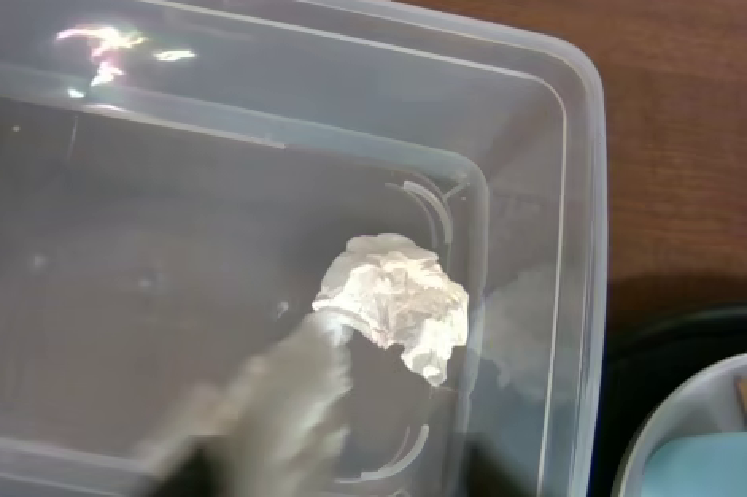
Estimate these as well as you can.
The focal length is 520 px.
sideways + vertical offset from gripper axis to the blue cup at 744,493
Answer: Right 0.137 m, then down 0.069 m
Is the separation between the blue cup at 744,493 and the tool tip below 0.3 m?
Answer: Yes
